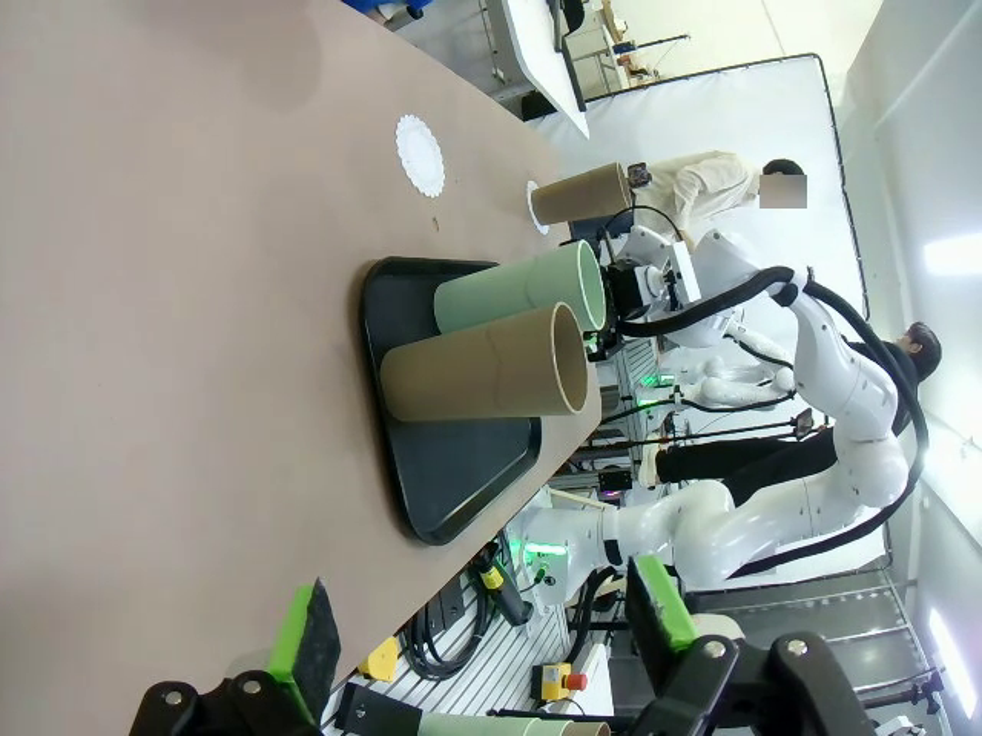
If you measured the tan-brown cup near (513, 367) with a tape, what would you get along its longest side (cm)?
close to 16.7 centimetres
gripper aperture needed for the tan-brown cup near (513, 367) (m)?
About 0.070 metres across.
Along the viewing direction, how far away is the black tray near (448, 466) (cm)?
Maybe 54.3 centimetres.
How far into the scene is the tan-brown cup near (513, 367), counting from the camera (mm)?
I'd say 395 millimetres.
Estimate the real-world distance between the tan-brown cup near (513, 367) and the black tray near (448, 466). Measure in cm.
I'd say 18.4 centimetres.
